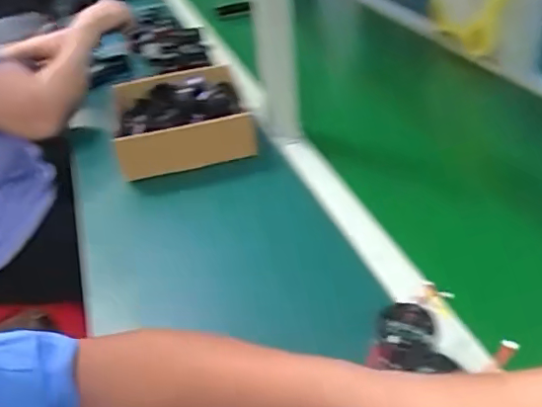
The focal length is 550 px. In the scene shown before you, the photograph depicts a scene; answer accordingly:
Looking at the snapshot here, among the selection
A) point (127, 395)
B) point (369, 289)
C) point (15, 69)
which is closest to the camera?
point (127, 395)

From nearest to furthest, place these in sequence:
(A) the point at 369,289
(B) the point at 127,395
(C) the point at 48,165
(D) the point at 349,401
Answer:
(D) the point at 349,401 < (B) the point at 127,395 < (A) the point at 369,289 < (C) the point at 48,165

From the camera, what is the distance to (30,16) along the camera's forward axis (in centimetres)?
150.7

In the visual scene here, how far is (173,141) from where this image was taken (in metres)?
0.754

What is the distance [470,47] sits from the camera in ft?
3.643

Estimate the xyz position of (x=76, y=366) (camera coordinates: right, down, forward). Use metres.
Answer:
(-0.121, 0.101, 0.344)

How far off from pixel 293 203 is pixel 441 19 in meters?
0.592

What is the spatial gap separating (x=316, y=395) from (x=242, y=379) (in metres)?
0.048

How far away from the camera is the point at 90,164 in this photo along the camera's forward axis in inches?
29.46

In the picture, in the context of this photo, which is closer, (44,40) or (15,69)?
(15,69)

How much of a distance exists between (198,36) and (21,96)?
44.9cm

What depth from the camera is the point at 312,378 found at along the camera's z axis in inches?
11.15

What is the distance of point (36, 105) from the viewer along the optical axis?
0.795 m

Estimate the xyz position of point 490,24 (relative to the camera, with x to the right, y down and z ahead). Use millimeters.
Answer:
(413, -338, 1040)

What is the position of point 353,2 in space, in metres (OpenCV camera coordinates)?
(0.229, -0.555, 1.525)

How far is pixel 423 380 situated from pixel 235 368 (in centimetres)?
10.3

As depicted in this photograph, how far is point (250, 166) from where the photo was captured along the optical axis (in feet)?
2.571

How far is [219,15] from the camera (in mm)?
1354

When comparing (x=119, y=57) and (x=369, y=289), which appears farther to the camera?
(x=119, y=57)

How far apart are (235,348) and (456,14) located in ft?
2.970

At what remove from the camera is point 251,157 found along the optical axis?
2.594ft

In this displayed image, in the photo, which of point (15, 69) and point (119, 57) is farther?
point (119, 57)

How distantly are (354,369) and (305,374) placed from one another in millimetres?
26
